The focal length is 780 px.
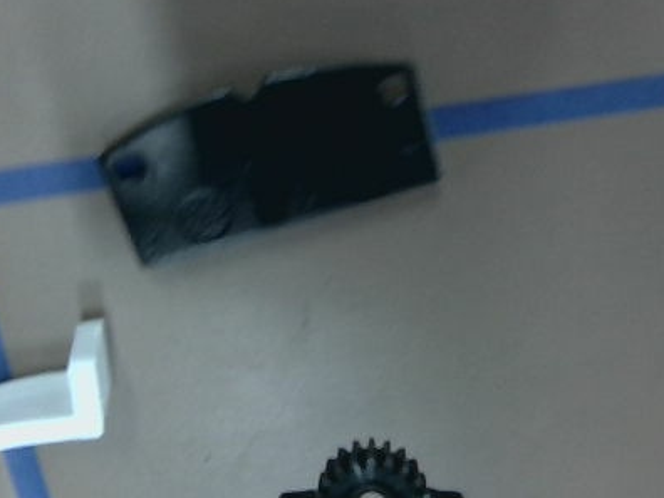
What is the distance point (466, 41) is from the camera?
0.224 meters

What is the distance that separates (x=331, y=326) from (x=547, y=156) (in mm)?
84

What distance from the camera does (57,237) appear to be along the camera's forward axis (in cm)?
22.4

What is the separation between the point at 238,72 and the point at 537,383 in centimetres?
14.0

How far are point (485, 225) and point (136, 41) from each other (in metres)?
0.116

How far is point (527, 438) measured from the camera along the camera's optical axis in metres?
0.267

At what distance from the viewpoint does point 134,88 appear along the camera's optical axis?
21.5 centimetres

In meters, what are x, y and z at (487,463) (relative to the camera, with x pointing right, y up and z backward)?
(0.053, -0.074, -0.268)

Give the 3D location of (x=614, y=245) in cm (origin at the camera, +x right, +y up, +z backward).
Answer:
(8.9, 0.1, -24.9)

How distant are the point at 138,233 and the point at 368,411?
9.6 cm

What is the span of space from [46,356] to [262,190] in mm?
86

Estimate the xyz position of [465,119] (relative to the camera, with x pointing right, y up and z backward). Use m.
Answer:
(0.039, 0.038, -0.230)

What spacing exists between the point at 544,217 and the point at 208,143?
0.347 ft

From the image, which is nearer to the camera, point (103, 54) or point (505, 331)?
point (103, 54)

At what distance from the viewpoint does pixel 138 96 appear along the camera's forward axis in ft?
0.707

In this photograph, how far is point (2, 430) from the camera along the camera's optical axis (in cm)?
21.4

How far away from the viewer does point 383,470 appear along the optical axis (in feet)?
0.478

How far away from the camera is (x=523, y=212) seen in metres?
0.242

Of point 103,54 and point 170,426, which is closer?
point 103,54

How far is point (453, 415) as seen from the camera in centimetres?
26.1

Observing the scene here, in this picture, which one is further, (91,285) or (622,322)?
(622,322)
